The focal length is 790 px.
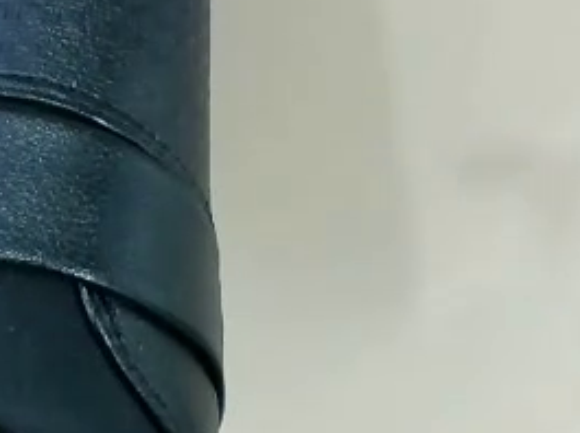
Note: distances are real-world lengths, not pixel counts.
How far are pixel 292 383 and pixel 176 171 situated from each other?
9.88 inches

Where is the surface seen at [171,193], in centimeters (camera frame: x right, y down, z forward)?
(-1.6, -0.3, 10.8)

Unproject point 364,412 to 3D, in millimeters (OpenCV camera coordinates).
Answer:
(35, 87, 348)

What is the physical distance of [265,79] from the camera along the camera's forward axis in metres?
0.322

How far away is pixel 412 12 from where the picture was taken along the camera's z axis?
31.4 cm

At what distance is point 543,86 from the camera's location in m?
0.317

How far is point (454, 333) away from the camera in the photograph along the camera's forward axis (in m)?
0.339

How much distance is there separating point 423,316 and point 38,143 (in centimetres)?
26.4

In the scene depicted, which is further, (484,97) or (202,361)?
(484,97)

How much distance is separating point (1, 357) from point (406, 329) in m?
0.270

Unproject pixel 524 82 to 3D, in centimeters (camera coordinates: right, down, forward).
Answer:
(9.8, -5.5, 31.7)

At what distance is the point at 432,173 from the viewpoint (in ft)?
1.071

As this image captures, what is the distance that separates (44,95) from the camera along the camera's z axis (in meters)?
0.099

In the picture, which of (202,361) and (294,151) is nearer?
(202,361)

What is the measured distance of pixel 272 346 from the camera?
34.4cm

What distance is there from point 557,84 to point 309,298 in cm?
13.9

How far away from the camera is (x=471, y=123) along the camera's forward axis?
32.2 centimetres

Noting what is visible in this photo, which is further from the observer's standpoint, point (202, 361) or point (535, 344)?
point (535, 344)

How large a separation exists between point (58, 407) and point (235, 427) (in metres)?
0.276

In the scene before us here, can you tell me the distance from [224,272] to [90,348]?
248 mm

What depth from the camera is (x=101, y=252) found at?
94 millimetres
